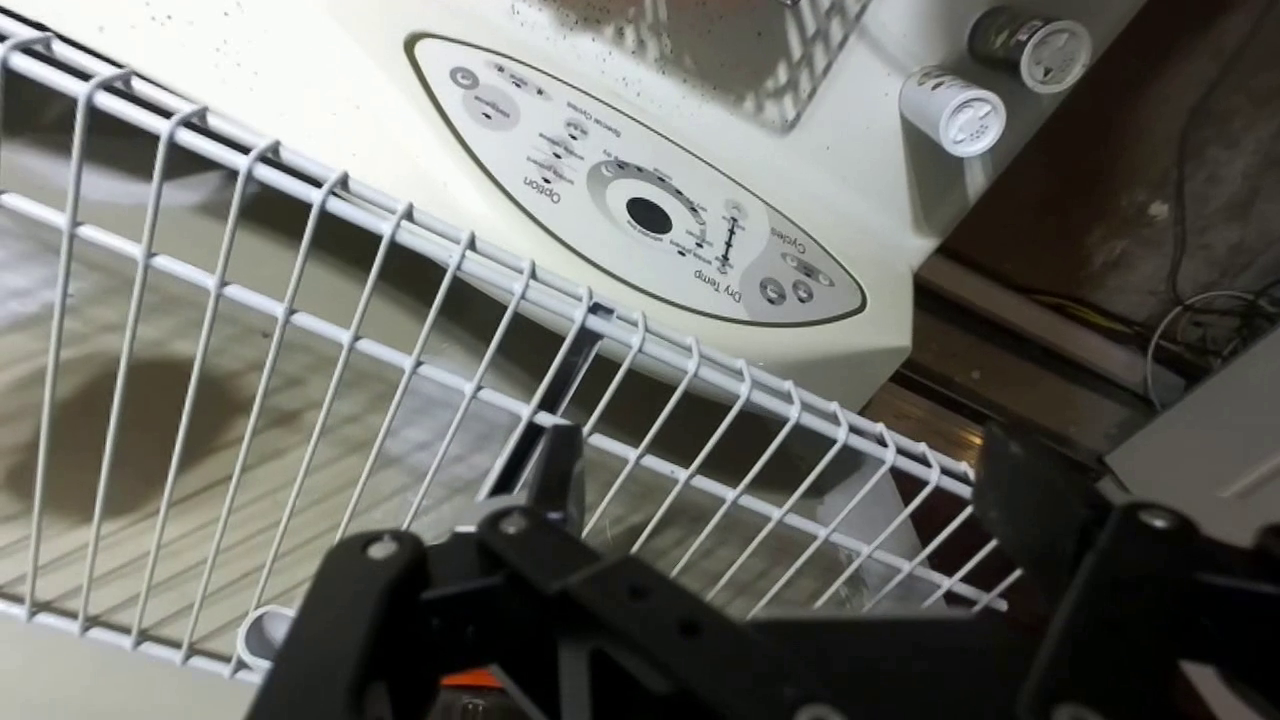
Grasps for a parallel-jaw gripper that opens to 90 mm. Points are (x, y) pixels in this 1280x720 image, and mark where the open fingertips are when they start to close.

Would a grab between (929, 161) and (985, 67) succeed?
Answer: Yes

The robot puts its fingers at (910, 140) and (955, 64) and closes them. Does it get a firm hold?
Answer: Yes

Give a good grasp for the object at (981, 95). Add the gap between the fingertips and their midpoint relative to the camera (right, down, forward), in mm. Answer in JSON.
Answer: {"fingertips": [[926, 158], [985, 69]], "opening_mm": 62, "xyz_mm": [204, -164, 482]}

